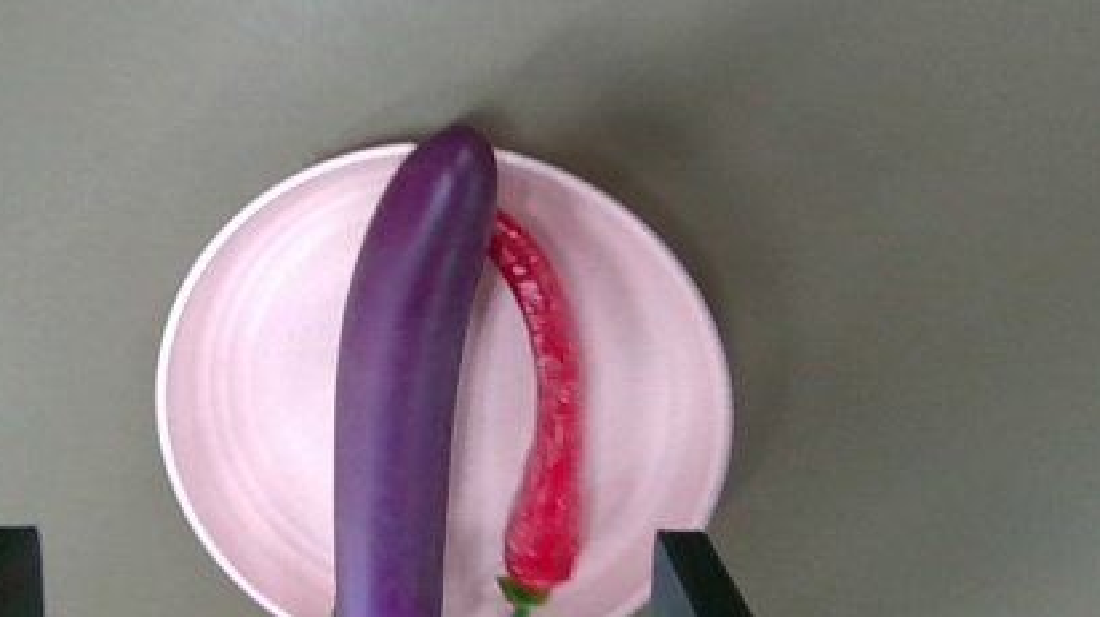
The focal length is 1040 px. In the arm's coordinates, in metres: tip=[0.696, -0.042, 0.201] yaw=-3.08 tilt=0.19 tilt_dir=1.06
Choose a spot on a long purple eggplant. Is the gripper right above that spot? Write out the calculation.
Long purple eggplant: pixel (423, 249)
Going straight down, the gripper lands at: (432, 252)
Offset right in the picture ≈ -0.003 m
Offset up in the picture ≈ 0.001 m
Picture right, in the arm's axes = (cos(yaw), sin(yaw)) = (cos(-3.08), sin(-3.08)) = (-0.998, -0.062)
Picture up, in the arm's axes = (-sin(yaw), cos(yaw)) = (0.062, -0.998)
Move = offset right × picture right + offset up × picture up = -0.003 × (-0.998, -0.062) + 0.001 × (0.062, -0.998) = (0.003, -0.001) m
Target = tip + move = (0.696, -0.042) + (0.003, -0.001) = (0.699, -0.043) m
Length of the move = √(0.003² + (-0.001)²) = 0.003 m
Lined up (within 0.02 m)? 0.003 < 0.02, so yes
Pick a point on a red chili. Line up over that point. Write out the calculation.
Red chili: pixel (543, 543)
Going straight down, the gripper lands at: (432, 252)
Offset right in the picture ≈ 0.035 m
Offset up in the picture ≈ -0.119 m
Picture right, in the arm's axes = (cos(yaw), sin(yaw)) = (cos(-3.08), sin(-3.08)) = (-0.998, -0.062)
Picture up, in the arm's axes = (-sin(yaw), cos(yaw)) = (0.062, -0.998)
Move = offset right × picture right + offset up × picture up = 0.035 × (-0.998, -0.062) + (-0.119) × (0.062, -0.998) = (-0.042, 0.117) m
Target = tip + move = (0.696, -0.042) + (-0.042, 0.117) = (0.654, 0.075) m
Length of the move = √((-0.042)² + 0.117²) = 0.124 m
Lined up to begin with (within 0.02 m)? 0.124 ≥ 0.02, so no
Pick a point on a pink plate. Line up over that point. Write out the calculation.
Pink plate: pixel (252, 335)
Going straight down, the gripper lands at: (432, 252)
Offset right in the picture ≈ -0.070 m
Offset up in the picture ≈ -0.051 m
Picture right, in the arm's axes = (cos(yaw), sin(yaw)) = (cos(-3.08), sin(-3.08)) = (-0.998, -0.062)
Picture up, in the arm's axes = (-sin(yaw), cos(yaw)) = (0.062, -0.998)
Move = offset right × picture right + offset up × picture up = -0.070 × (-0.998, -0.062) + (-0.051) × (0.062, -0.998) = (0.067, 0.055) m
Target = tip + move = (0.696, -0.042) + (0.067, 0.055) = (0.763, 0.013) m
Length of the move = √(0.067² + 0.055²) = 0.087 m
Lined up to begin with (within 0.02 m)? 0.087 ≥ 0.02, so no
